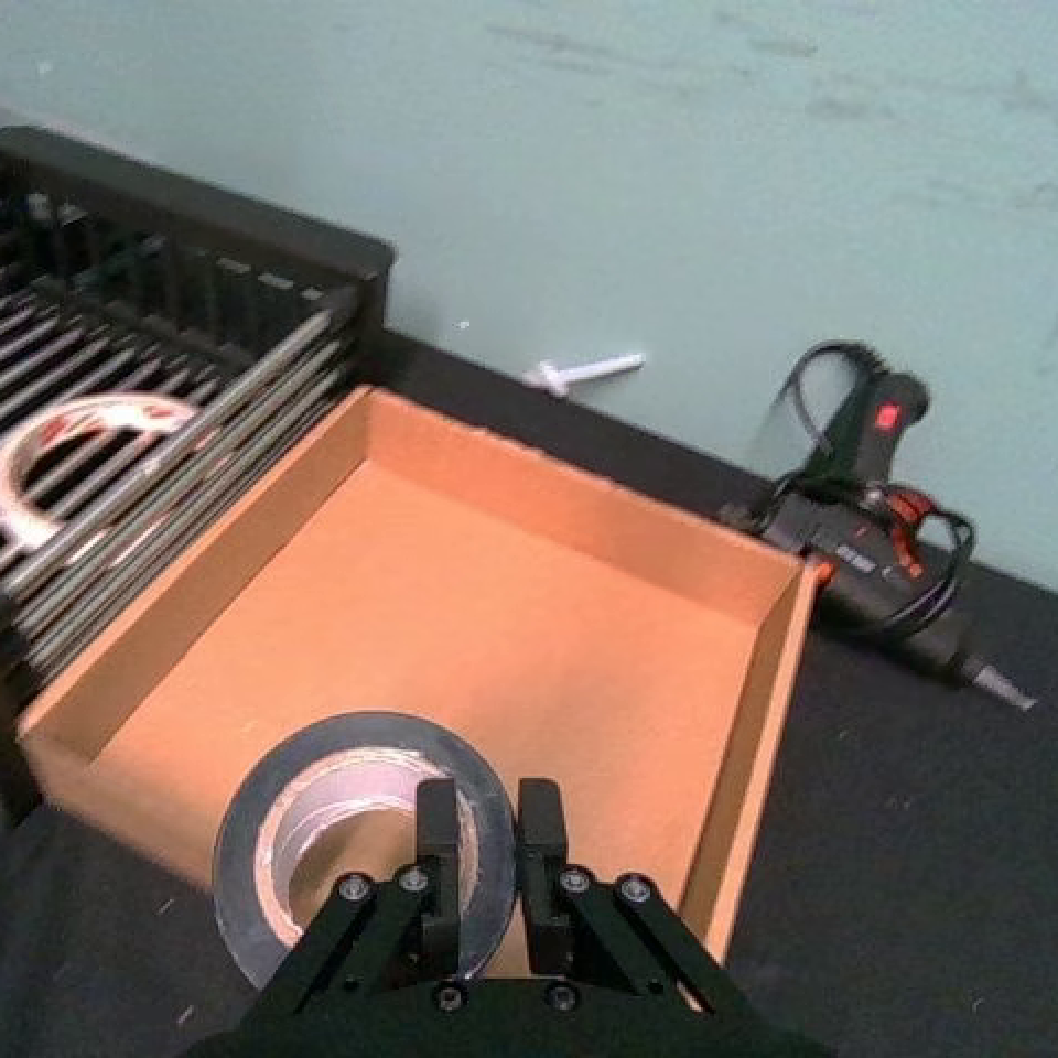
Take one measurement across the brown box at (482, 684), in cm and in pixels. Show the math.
Actual size: about 20.6 cm
Edge pixels: (137, 600), (771, 755)
Apparent size = sqrt((771 - 137)^2 + (755 - 600)^2) = 653 px
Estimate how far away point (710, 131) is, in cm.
35.7
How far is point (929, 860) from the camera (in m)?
0.290
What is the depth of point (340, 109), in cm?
43.4
